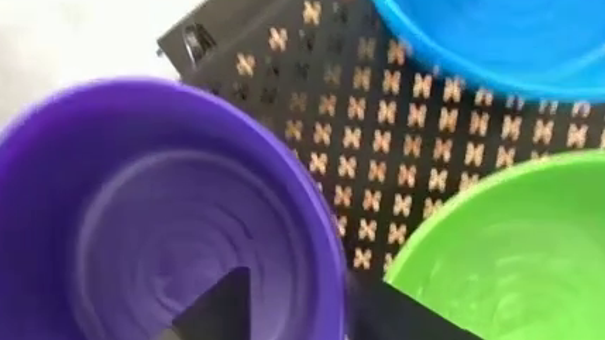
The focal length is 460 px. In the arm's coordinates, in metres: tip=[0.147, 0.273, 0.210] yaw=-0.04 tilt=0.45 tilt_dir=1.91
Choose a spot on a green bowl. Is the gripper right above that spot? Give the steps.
Green bowl: at (559, 260)
Where the gripper would land: (317, 283)
Gap right in the image ≈ 0.081 m
Gap up in the image ≈ 0.006 m
Image right, in the arm's axes = (cos(yaw), sin(yaw)) = (cos(-0.04), sin(-0.04)) = (0.999, -0.040)
Image up, in the arm's axes = (-sin(yaw), cos(yaw)) = (0.040, 0.999)
Move = gap right × image right + gap up × image up = 0.081 × (0.999, -0.040) + 0.006 × (0.040, 0.999) = (0.081, 0.003) m
Target = tip + move = (0.147, 0.273) + (0.081, 0.003) = (0.228, 0.276) m
Distance to move = √(0.081² + 0.003²) = 0.081 m
Lined up (within 0.02 m)? 0.081 ≥ 0.02, so no
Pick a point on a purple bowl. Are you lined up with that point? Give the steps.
Purple bowl: at (138, 191)
Where the gripper would land: (317, 283)
Gap right in the image ≈ -0.059 m
Gap up in the image ≈ 0.031 m
Image right, in the arm's axes = (cos(yaw), sin(yaw)) = (cos(-0.04), sin(-0.04)) = (0.999, -0.040)
Image up, in the arm's axes = (-sin(yaw), cos(yaw)) = (0.040, 0.999)
Move = gap right × image right + gap up × image up = -0.059 × (0.999, -0.040) + 0.031 × (0.040, 0.999) = (-0.058, 0.033) m
Target = tip + move = (0.147, 0.273) + (-0.058, 0.033) = (0.089, 0.306) m
Distance to move = √((-0.058)² + 0.033²) = 0.067 m
Lined up (within 0.02 m)? 0.067 ≥ 0.02, so no
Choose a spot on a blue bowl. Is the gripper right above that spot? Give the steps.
Blue bowl: at (552, 27)
Where the gripper would land: (317, 283)
Gap right in the image ≈ 0.080 m
Gap up in the image ≈ 0.086 m
Image right, in the arm's axes = (cos(yaw), sin(yaw)) = (cos(-0.04), sin(-0.04)) = (0.999, -0.040)
Image up, in the arm's axes = (-sin(yaw), cos(yaw)) = (0.040, 0.999)
Move = gap right × image right + gap up × image up = 0.080 × (0.999, -0.040) + 0.086 × (0.040, 0.999) = (0.083, 0.083) m
Target = tip + move = (0.147, 0.273) + (0.083, 0.083) = (0.230, 0.356) m
Distance to move = √(0.083² + 0.083²) = 0.117 m
Lined up (within 0.02 m)? 0.117 ≥ 0.02, so no
